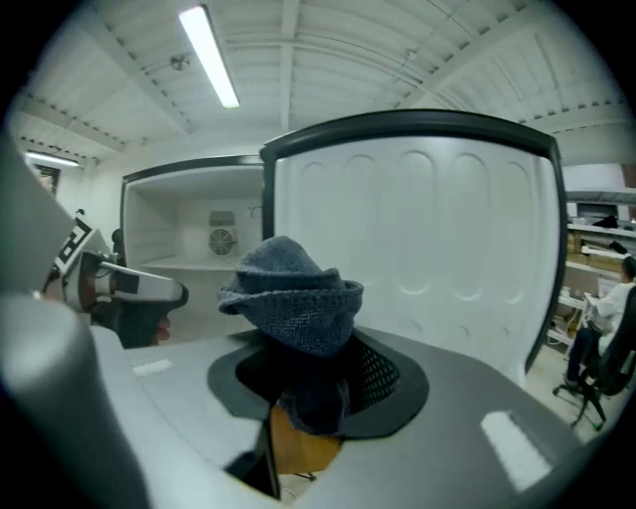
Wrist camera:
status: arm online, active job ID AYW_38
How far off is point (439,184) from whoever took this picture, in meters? ~0.119m
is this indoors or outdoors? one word Indoors
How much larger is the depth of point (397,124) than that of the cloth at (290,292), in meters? ~0.053m
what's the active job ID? The active job ID is AYW_38.
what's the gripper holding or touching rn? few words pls a bunched blue-grey cloth
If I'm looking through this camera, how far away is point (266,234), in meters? ~0.213m
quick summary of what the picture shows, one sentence A fisheye wrist view shows a bunched blue-grey cloth at the gripper in front of an open white fridge-like cabinet, with a person sitting in an office chair at the right.
